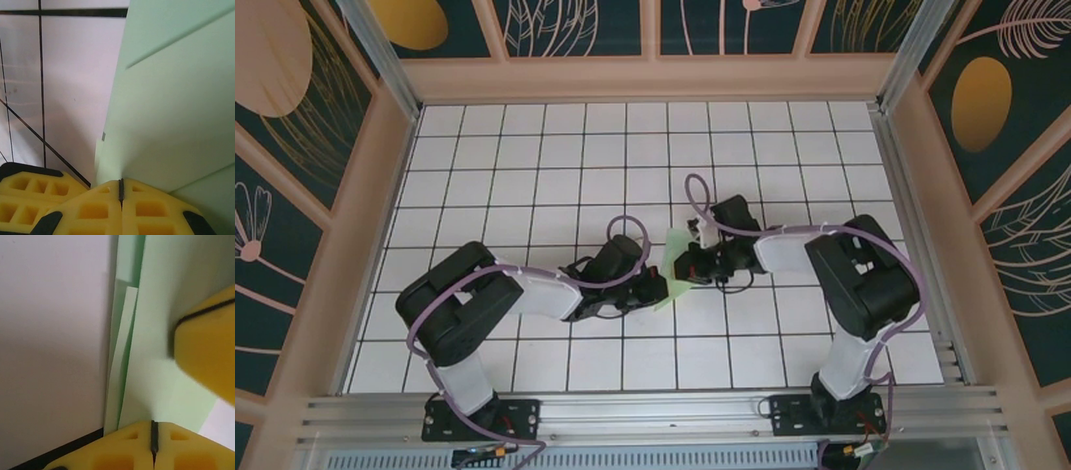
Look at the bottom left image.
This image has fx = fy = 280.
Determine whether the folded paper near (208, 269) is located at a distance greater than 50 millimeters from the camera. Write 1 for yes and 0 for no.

1

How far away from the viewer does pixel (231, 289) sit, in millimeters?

106 millimeters

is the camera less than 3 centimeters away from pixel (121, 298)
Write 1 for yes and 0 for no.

0

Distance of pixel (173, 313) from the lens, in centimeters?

9.7 centimeters

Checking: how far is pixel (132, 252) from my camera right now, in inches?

3.3 inches

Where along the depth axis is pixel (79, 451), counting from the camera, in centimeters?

7.5 centimeters

